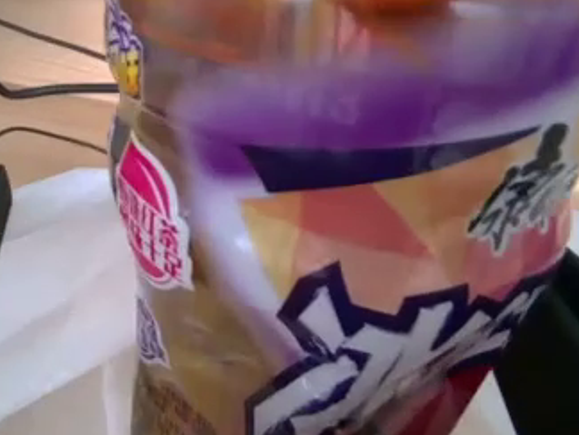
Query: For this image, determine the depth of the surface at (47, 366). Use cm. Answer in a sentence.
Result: Along the camera's viewing axis, the surface at (47, 366) is 18 cm out.
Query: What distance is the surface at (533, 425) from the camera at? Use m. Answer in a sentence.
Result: Along the camera's viewing axis, the surface at (533, 425) is 0.10 m out.
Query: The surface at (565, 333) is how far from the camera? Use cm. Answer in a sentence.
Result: The camera is separated from the surface at (565, 333) by 9 cm.
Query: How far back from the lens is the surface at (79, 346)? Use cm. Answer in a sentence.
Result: Along the camera's viewing axis, the surface at (79, 346) is 18 cm out.
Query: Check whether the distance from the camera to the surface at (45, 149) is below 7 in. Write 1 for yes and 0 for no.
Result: 0
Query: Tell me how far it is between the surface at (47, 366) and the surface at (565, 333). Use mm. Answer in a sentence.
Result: The distance of the surface at (47, 366) from the surface at (565, 333) is about 150 mm.
